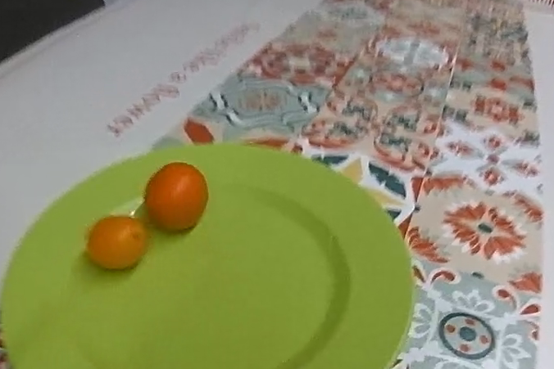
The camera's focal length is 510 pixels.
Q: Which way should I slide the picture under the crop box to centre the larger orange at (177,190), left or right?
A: right
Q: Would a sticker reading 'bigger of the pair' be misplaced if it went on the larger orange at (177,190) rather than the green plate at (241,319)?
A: yes
